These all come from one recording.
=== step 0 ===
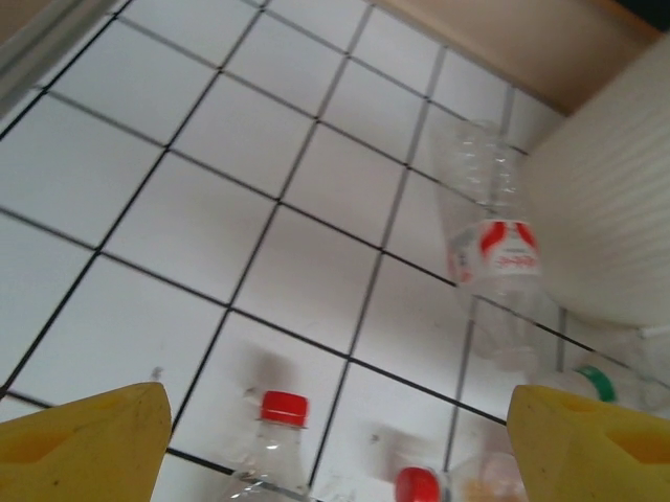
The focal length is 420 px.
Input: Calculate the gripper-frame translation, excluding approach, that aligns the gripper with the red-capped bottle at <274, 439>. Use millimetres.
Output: left 42 mm, down 168 mm
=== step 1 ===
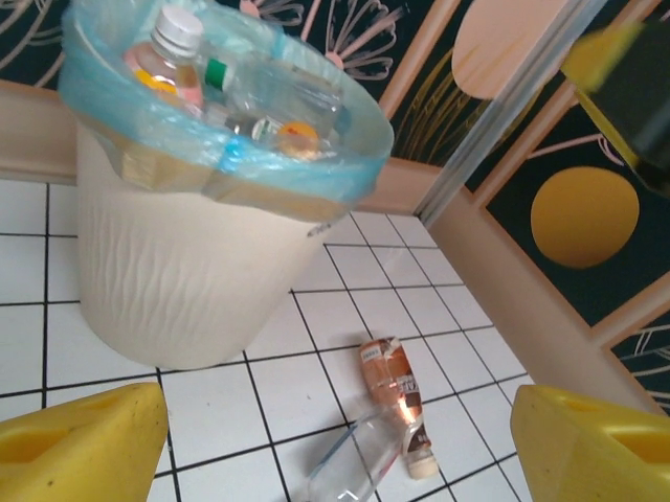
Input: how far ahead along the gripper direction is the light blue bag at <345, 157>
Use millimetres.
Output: ~213 mm
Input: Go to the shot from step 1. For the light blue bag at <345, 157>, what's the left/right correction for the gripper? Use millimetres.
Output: right 6 mm
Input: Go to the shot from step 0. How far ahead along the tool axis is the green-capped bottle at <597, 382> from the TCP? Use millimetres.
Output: ~186 mm
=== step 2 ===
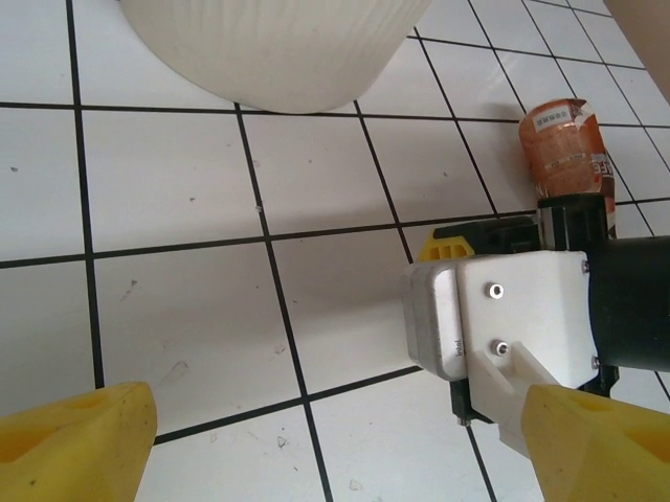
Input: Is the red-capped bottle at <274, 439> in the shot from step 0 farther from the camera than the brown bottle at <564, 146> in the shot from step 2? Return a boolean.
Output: false
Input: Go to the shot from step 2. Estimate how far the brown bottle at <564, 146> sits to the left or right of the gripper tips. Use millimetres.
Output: right 185 mm
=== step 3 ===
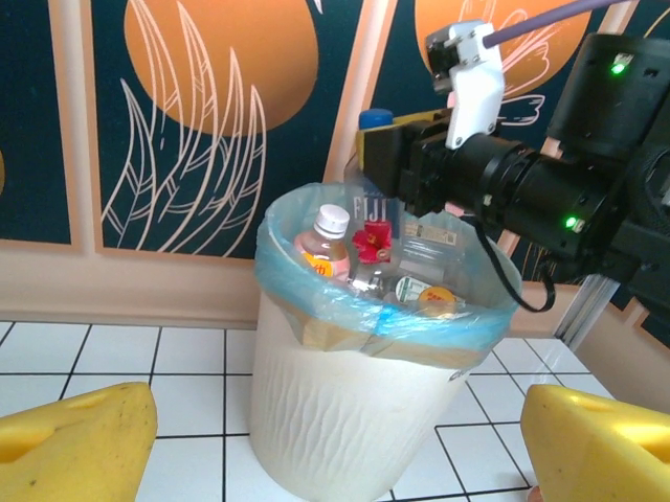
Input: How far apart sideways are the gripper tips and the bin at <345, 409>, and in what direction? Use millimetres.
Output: right 9 mm
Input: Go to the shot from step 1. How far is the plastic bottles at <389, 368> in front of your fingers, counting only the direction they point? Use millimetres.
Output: ~323 mm
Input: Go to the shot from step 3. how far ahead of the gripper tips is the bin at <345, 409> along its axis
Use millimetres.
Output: ~203 mm
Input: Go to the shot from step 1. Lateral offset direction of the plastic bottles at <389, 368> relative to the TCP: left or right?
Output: right
